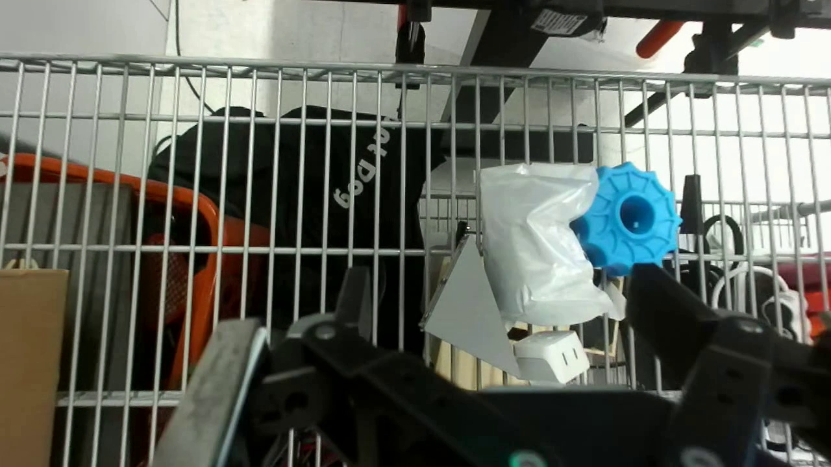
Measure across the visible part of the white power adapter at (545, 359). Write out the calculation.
Real size ≈ 4.8 cm
Edge pixels: (520, 368), (583, 347)
Size in the image = sqrt((583 - 520)^2 + (368 - 347)^2) = 66 px
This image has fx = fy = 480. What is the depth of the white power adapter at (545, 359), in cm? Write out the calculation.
Depth = focal length * real size / size in the image = 480 * 4.8 / 66 = 34.9 cm
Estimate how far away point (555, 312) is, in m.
0.333
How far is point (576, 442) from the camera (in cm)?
8.2
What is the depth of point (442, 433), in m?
0.075
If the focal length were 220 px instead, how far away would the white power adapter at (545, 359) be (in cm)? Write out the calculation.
Depth = focal length * real size / size in the image = 220 * 4.8 / 66 = 16.0 cm
